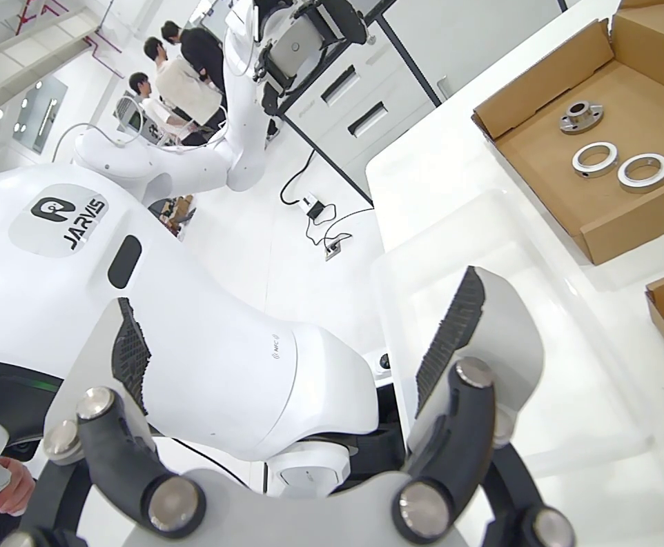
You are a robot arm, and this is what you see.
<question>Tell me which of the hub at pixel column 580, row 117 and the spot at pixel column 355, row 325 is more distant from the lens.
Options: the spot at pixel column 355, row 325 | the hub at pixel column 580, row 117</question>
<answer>the spot at pixel column 355, row 325</answer>
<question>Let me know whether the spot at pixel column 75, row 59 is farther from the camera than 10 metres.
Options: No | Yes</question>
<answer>No</answer>
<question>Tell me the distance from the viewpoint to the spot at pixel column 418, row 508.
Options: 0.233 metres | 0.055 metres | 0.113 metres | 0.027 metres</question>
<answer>0.055 metres</answer>
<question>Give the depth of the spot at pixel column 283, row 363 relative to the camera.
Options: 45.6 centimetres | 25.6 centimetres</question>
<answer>45.6 centimetres</answer>
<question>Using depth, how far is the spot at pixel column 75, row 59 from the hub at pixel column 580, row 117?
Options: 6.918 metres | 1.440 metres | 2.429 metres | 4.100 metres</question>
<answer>6.918 metres</answer>
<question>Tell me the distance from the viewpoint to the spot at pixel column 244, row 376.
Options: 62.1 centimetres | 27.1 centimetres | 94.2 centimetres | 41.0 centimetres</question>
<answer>41.0 centimetres</answer>
